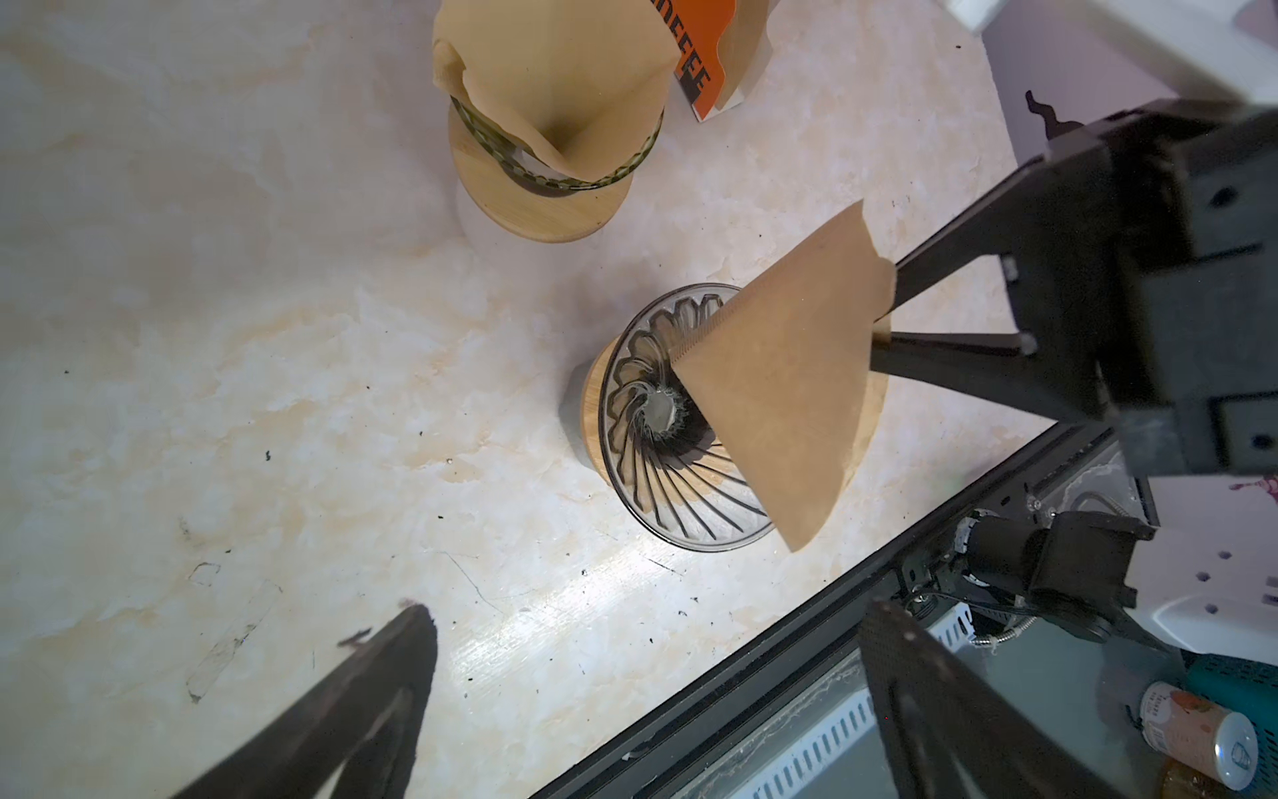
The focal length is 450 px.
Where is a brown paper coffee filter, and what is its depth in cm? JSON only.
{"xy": [561, 68], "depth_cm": 22.5}
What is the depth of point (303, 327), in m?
0.285
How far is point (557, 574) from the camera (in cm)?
33.0
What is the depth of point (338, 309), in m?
0.291
